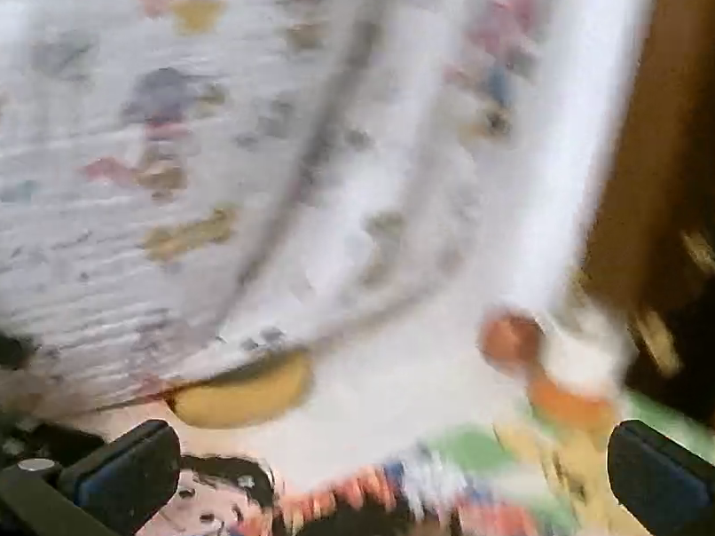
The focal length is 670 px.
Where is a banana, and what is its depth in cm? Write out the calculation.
Pixel: (249, 397)
Opposite edges: (234, 369), (253, 425)
Apparent span = sqrt((253 - 234)^2 + (425 - 369)^2) = 59 px
Real span: about 4.8 cm
Depth = focal length * real span / apparent span = 670 * 4.8 / 59 = 54.5 cm
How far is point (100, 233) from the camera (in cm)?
38.9
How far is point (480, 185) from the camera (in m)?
0.66
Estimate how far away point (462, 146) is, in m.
0.58
